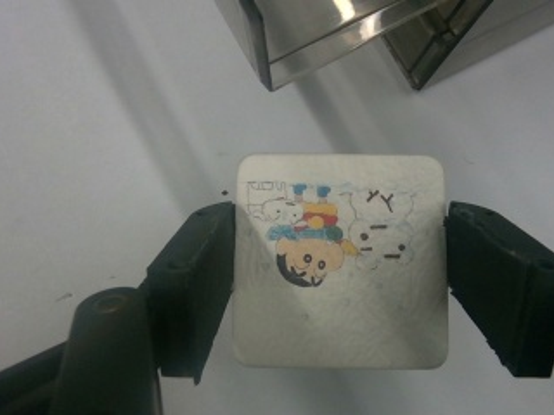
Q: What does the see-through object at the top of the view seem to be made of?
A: Clear, smoky-tinted plastic
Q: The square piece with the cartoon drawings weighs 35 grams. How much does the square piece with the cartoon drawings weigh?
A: It weighs 35 grams.
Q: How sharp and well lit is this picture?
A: It is somewhat soft and grainy, with dim, greyish lighting and a few bright reflections at the top.
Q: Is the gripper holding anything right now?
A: Yes, it has a pale square piece with rounded corners and cartoon drawings between its jaws.
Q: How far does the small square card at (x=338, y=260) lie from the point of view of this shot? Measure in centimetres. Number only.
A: 8.7
